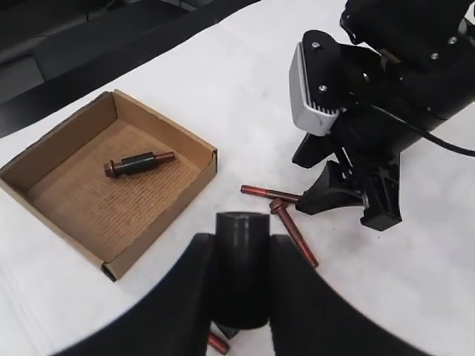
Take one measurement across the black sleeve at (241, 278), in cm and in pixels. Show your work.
Physical span ≈ 3.2 cm
Edge pixels: (239, 329), (244, 212)
Span in the image = √((244 − 239)² + (329 − 212)²) = 117 px
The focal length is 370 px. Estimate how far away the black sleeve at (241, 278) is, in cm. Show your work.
Distance = focal length × physical span ÷ span in the image = 370 × 3.2 ÷ 117 = 10.1 cm
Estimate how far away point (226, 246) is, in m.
0.106
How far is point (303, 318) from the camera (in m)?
0.072
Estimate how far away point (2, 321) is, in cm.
31.0
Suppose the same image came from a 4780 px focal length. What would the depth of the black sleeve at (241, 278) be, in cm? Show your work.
Distance = focal length × physical span ÷ span in the image = 4780 × 3.2 ÷ 117 = 130.7 cm
